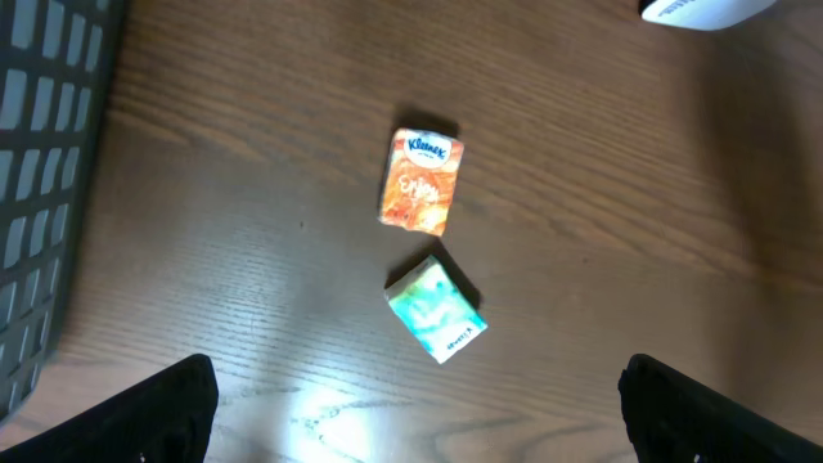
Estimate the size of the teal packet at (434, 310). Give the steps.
Actual size ~ 7.6 cm
Endpoints: (407, 274), (463, 347)
Size in the image = sqrt((463 - 407)**2 + (347 - 274)**2) = 92 px
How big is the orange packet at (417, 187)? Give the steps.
Actual size ~ 7.5 cm
Endpoints: (408, 229), (430, 132)
Size in the image = sqrt((430 - 408)**2 + (229 - 132)**2) = 99 px
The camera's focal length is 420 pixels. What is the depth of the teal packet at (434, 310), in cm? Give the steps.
Distance = focal length * actual size / size in the image = 420 * 7.6 / 92 = 34.7 cm
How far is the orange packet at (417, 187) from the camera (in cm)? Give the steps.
Distance = focal length * actual size / size in the image = 420 * 7.5 / 99 = 31.8 cm
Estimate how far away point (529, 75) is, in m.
0.347
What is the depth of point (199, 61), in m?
0.298
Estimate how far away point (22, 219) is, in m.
0.210
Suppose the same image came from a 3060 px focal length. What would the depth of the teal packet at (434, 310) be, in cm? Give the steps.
Distance = focal length * actual size / size in the image = 3060 * 7.6 / 92 = 252.8 cm
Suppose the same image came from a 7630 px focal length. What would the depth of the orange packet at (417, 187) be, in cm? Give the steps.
Distance = focal length * actual size / size in the image = 7630 * 7.5 / 99 = 578.0 cm
